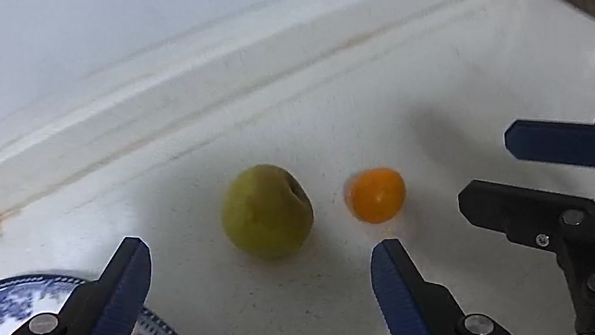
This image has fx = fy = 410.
The green apple has a depth from the camera of 19.5cm.
The small orange is approximately 3.7cm in width.
The estimated depth of the small orange from the camera is 21.7cm.
